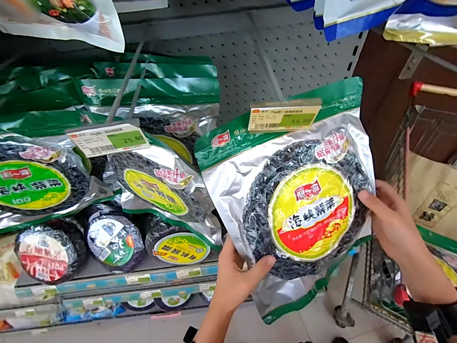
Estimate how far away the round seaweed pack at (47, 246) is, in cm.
67.1
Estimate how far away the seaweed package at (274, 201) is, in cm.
31.7
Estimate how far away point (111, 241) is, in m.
0.661
